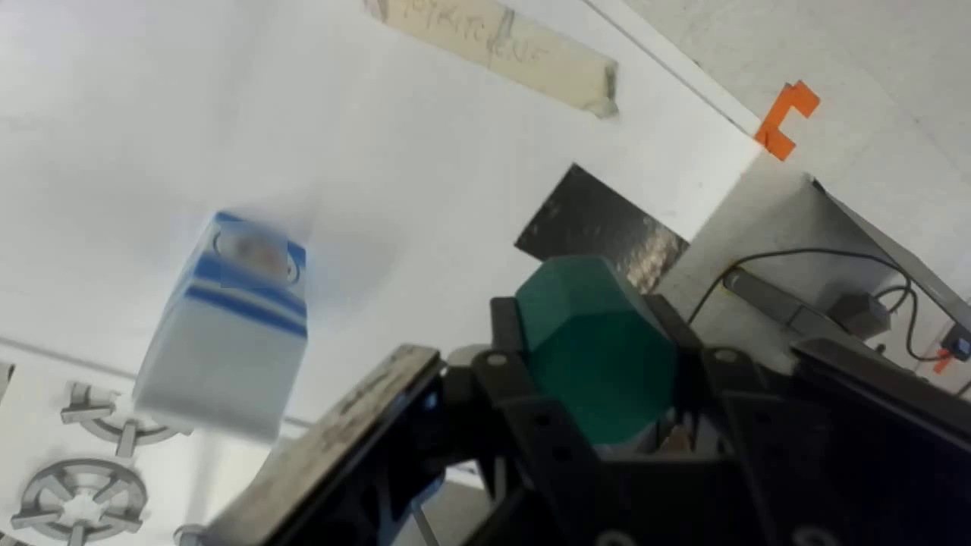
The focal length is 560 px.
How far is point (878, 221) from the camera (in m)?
1.460
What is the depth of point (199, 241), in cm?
22.0
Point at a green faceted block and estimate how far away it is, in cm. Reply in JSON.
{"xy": [599, 365], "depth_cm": 13.6}
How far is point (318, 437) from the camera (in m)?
0.099
